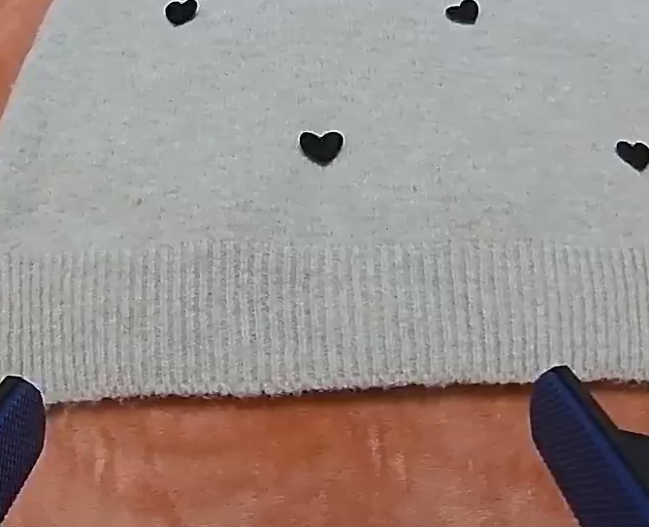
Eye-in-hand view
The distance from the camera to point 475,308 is 22.9 centimeters.
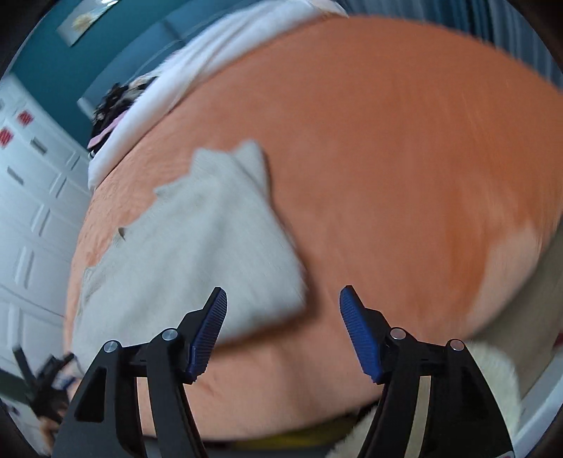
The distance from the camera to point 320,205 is 20.0 centimeters.
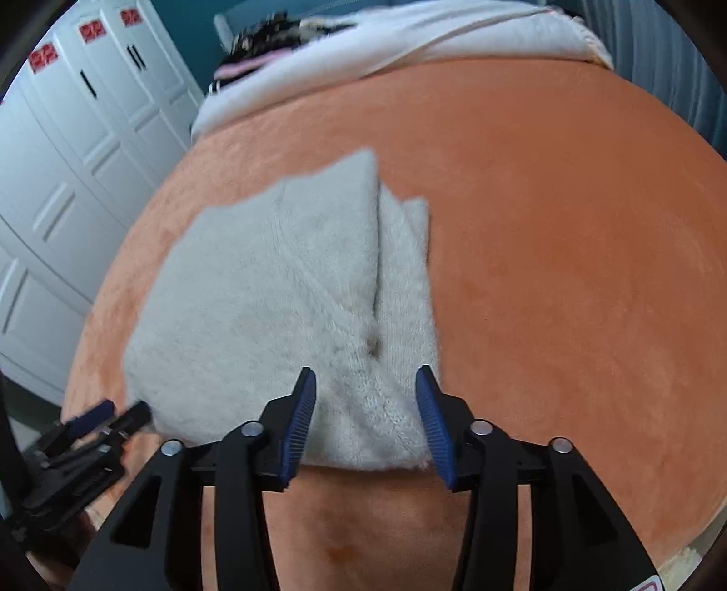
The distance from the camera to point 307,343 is 14.2 centimeters.
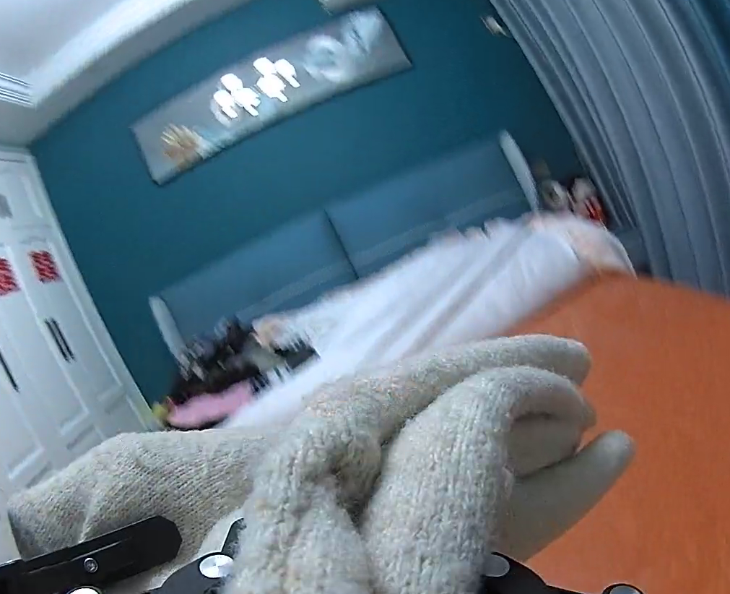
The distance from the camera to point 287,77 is 213.6 centimeters.
